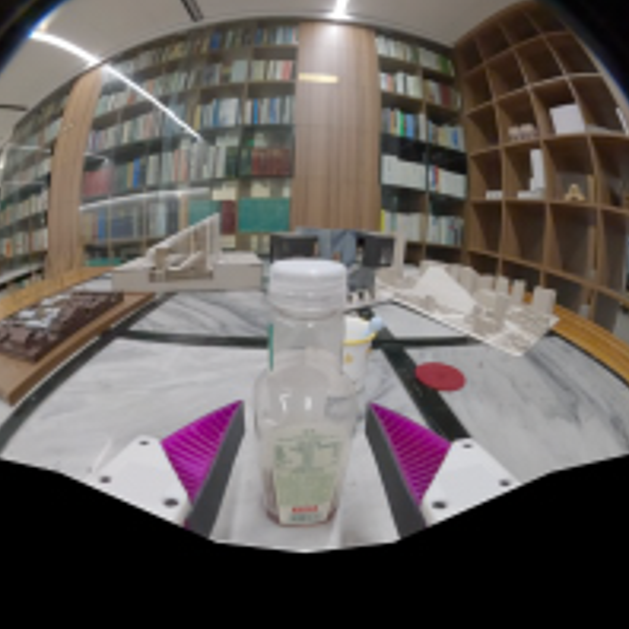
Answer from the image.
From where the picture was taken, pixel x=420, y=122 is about 78.2 inches away.
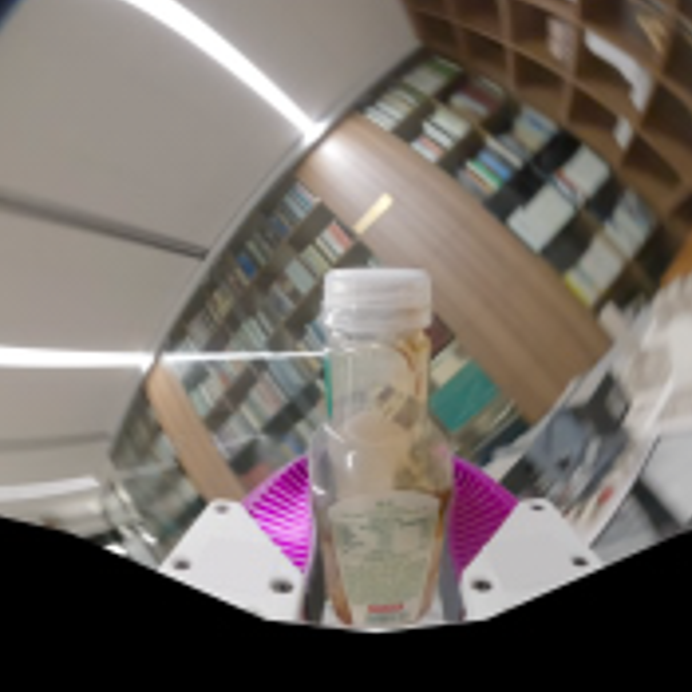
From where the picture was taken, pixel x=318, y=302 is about 102.6 inches away.
